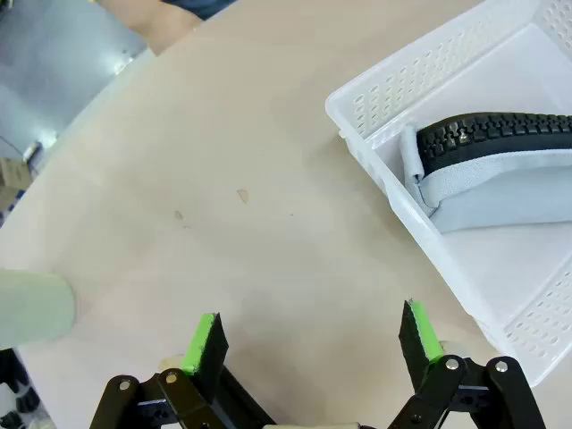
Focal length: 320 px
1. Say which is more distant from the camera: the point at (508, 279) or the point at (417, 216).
The point at (508, 279).
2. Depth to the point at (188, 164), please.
27.6 cm.
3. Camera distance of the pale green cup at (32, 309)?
22.3 cm.
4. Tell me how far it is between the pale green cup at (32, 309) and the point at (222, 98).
26.5 cm.
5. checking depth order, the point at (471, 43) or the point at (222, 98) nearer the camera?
The point at (471, 43).
